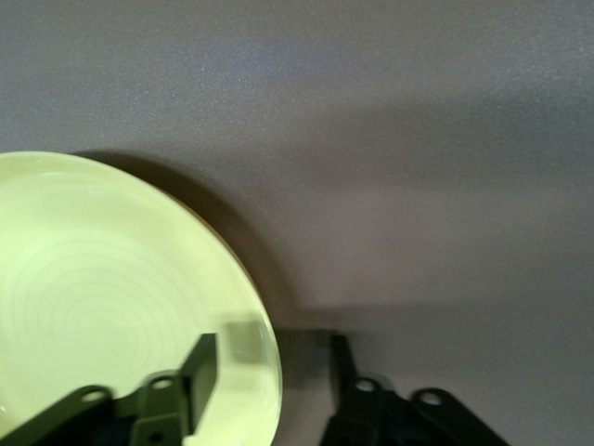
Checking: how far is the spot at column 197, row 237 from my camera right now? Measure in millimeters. 141 mm.
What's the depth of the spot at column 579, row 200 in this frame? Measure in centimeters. 12.7 cm.
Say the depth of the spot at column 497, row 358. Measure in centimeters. 14.9 cm.
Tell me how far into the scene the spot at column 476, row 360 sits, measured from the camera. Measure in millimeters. 150 mm.
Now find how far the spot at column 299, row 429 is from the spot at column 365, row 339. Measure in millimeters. 61 mm.
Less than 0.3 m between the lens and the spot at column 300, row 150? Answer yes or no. Yes.
